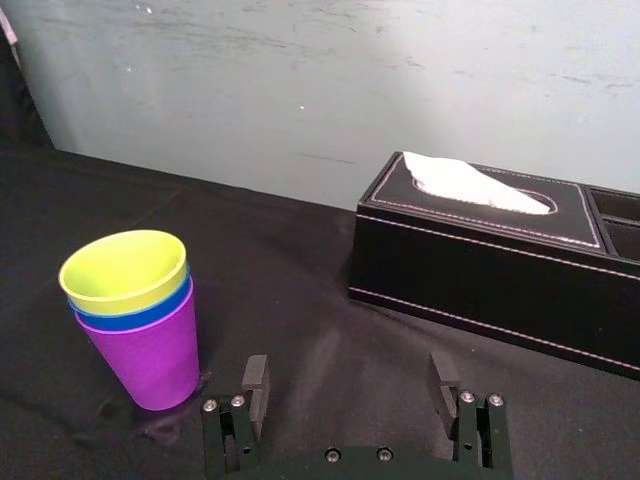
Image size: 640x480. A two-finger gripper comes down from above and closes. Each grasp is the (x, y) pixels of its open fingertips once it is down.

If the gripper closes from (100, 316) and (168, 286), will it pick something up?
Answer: No

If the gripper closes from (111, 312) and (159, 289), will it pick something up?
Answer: No

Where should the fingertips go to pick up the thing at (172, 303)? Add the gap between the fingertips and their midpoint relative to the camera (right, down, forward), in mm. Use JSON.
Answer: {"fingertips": [[54, 327], [209, 279]], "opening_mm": 84, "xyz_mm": [-108, 32, 226]}

